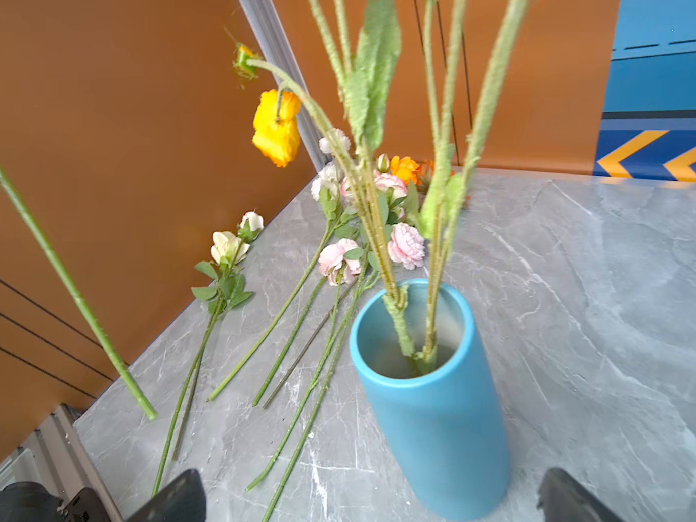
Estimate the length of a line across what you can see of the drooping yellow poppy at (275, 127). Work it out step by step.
True size ≈ 4.0 cm
Endpoints: (254, 127), (298, 129)
Size in the image = √((298 - 254)² + (129 - 127)²) = 44 px
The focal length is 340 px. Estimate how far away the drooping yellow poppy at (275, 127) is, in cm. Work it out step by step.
Depth = focal length · true size / size in the image = 340 · 4.0 / 44 = 30.9 cm
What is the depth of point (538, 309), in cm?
41.6
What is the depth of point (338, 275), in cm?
54.8
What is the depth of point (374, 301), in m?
0.210
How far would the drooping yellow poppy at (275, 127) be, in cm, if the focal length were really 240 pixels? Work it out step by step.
Depth = focal length · true size / size in the image = 240 · 4.0 / 44 = 21.8 cm
